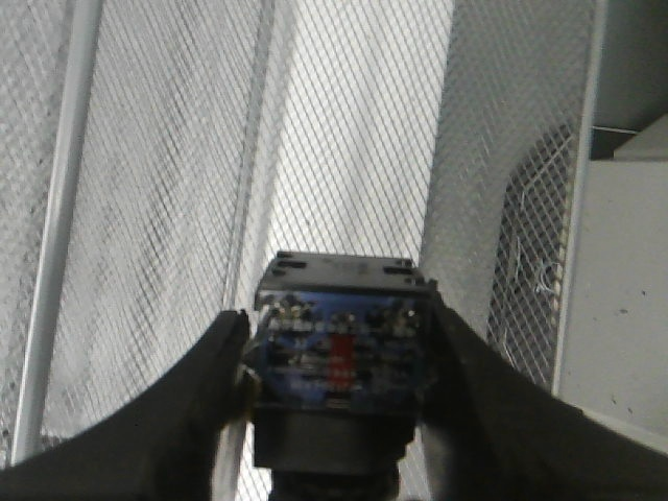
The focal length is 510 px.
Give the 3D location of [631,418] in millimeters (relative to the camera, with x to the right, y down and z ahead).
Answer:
(359, 231, 624)

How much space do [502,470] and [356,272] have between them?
0.057 m

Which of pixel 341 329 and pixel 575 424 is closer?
pixel 575 424

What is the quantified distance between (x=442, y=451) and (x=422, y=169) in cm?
20.5

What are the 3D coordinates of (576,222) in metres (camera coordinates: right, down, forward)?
(0.122, -0.002, 0.260)

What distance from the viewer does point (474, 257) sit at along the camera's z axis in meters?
0.279

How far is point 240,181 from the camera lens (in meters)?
0.293

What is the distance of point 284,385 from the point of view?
106mm

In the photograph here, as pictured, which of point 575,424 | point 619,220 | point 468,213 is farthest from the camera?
point 619,220

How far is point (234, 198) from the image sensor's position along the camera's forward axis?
293 millimetres

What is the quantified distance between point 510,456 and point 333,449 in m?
0.048

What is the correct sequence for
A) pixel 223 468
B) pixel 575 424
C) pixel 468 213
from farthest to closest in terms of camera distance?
pixel 468 213 > pixel 223 468 > pixel 575 424

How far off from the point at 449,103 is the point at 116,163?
189 millimetres

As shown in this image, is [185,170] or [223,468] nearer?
[223,468]

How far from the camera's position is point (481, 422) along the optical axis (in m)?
0.076

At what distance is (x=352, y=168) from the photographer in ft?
0.949

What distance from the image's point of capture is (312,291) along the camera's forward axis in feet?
0.348

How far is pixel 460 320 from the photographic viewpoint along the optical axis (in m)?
0.112

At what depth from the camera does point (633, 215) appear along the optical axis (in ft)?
2.264

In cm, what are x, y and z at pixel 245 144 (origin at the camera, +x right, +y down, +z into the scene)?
(-5.1, -4.7, 29.3)

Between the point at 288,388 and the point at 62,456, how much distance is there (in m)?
0.048

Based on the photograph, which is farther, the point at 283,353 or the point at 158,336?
the point at 158,336

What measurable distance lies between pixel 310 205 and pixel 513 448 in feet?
0.752
